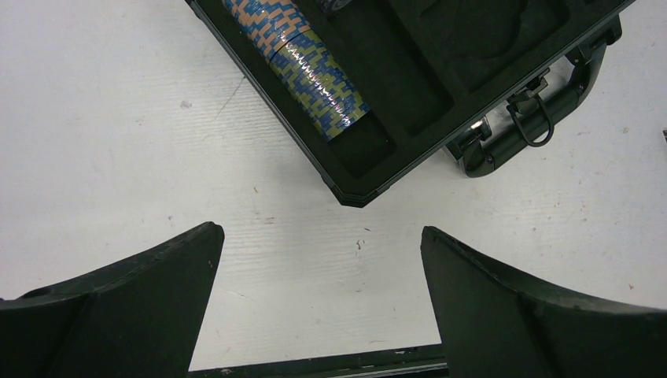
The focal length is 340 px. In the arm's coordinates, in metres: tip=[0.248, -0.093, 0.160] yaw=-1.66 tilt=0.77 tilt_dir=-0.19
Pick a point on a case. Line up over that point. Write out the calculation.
Case: at (438, 58)
Going straight down, the gripper lands at: (312, 191)
Offset right in the picture ~ 0.089 m
Offset up in the picture ~ 0.100 m
Picture right, in the arm's axes = (cos(yaw), sin(yaw)) = (cos(-1.66), sin(-1.66)) = (-0.089, -0.996)
Picture up, in the arm's axes = (-sin(yaw), cos(yaw)) = (0.996, -0.089)
Move = offset right * picture right + offset up * picture up = 0.089 * (-0.089, -0.996) + 0.100 * (0.996, -0.089) = (0.092, -0.098) m
Target = tip + move = (0.248, -0.093) + (0.092, -0.098) = (0.340, -0.191) m
Distance to move = sqrt(0.092**2 + (-0.098)**2) = 0.134 m
Already lined up (within 0.02 m)? 0.134 >= 0.02, so no
